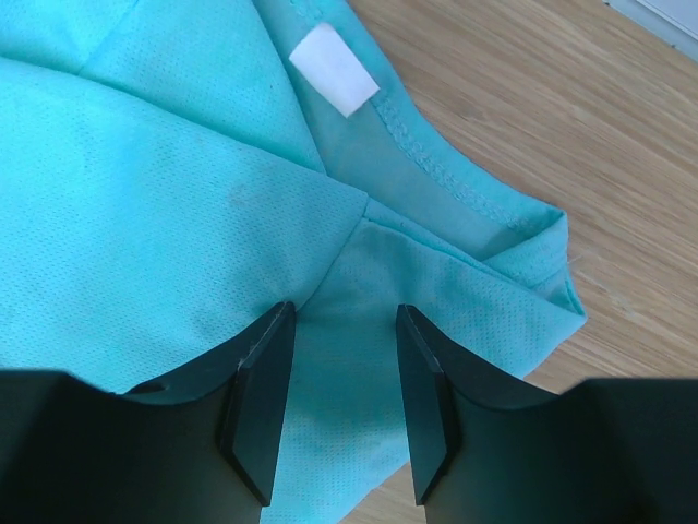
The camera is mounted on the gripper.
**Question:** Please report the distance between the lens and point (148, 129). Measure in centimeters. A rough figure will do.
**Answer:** 13

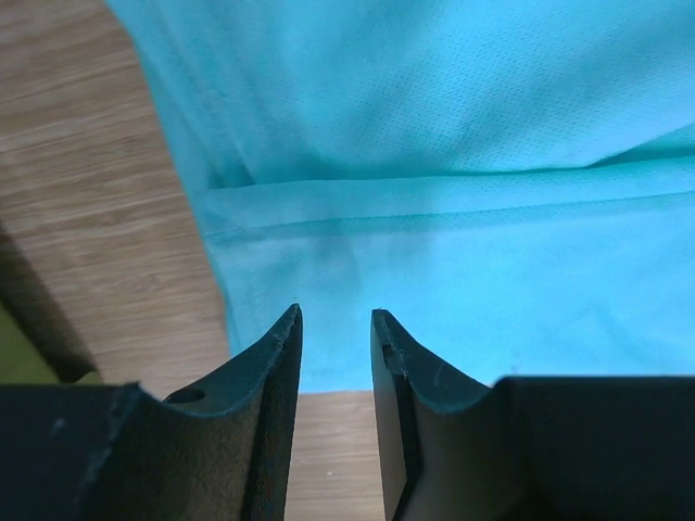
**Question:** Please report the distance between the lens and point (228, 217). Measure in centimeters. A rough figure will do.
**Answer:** 16

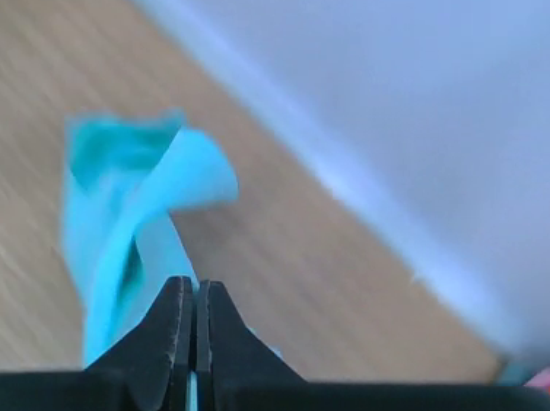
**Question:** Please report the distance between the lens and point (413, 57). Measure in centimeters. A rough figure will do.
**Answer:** 45

